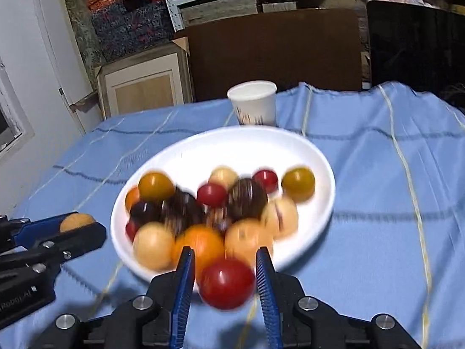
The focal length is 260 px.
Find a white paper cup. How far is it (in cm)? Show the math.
Location: (252, 98)
Edges: (231, 102), (275, 103)
Size in the image = sqrt((275 - 231)^2 + (103 - 102)^2) = 44 px
Actual size ≈ 6.3 cm
Depth = focal length * actual size / size in the image = 260 * 6.3 / 44 = 37.2 cm
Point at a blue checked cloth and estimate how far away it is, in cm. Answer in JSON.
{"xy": [430, 210], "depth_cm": 22.1}
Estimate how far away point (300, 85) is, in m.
0.485
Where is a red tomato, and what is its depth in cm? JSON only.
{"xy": [227, 283], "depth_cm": 12.1}
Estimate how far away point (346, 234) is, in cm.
23.6
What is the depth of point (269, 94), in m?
0.341
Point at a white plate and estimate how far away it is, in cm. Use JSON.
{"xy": [248, 150], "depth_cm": 36.1}
